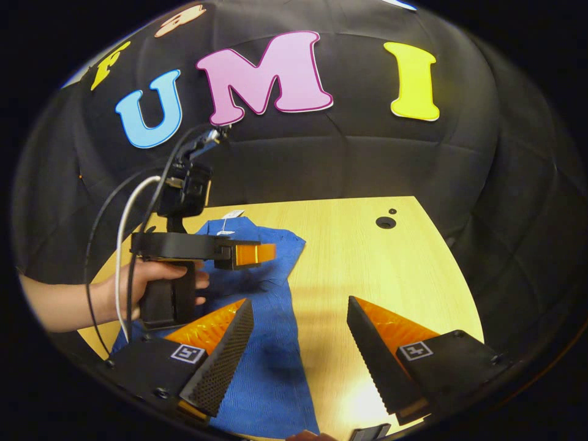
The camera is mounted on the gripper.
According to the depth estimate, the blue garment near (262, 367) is 20.9 cm from the camera.
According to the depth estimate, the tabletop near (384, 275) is 34.4 cm from the camera.
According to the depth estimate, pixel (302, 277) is 37.8 cm from the camera.
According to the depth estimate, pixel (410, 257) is 37.7 cm from the camera.
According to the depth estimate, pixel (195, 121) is 49.1 cm from the camera.
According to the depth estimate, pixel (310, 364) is 21.5 cm from the camera.
